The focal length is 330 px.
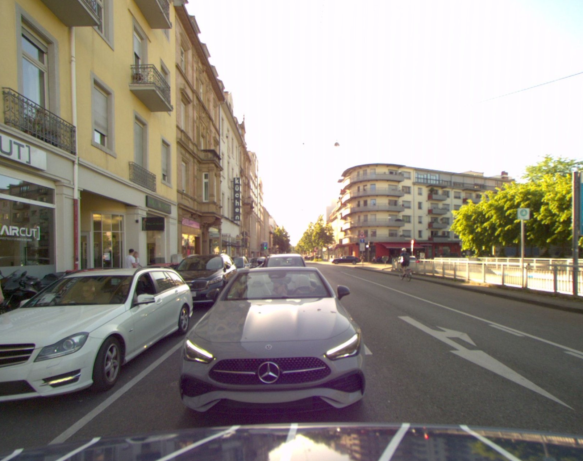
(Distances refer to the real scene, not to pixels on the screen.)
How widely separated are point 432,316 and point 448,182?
6737 cm

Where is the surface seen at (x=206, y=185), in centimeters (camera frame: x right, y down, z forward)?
(-659, -342, 2598)

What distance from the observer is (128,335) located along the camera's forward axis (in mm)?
4423

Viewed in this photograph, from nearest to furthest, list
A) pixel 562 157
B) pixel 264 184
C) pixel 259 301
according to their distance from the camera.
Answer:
pixel 259 301 < pixel 562 157 < pixel 264 184

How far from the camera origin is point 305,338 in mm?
3147

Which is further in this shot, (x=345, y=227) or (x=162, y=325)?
(x=345, y=227)

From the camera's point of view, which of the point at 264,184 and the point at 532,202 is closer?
the point at 532,202

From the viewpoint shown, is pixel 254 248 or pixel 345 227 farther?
pixel 345 227

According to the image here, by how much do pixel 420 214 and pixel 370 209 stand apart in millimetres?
11992

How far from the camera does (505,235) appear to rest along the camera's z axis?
28.9m

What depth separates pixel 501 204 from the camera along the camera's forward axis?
2978 cm

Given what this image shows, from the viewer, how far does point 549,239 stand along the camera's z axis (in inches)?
1033

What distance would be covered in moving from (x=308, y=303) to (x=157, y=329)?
2646 millimetres

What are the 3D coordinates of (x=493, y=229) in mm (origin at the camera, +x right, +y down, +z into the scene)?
(18405, -8, 29984)

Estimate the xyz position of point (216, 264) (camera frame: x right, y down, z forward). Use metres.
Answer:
(-2.66, 1.25, 11.60)

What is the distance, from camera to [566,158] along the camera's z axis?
1656 inches

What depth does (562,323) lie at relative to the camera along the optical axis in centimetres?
776

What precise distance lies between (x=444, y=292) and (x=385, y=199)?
49527mm

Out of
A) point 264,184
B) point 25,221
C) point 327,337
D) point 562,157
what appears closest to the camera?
point 327,337

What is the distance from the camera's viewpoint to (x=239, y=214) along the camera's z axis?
41.8 meters

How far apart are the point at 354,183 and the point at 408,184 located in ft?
33.1

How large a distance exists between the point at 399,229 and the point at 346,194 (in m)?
12.1

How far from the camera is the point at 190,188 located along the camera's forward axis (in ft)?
72.0
